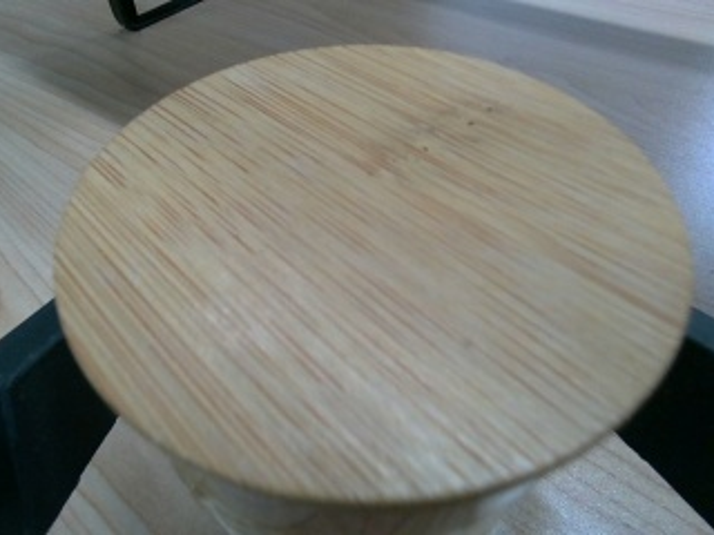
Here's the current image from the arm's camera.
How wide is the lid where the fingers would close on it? 77 mm
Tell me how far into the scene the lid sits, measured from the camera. 59 mm
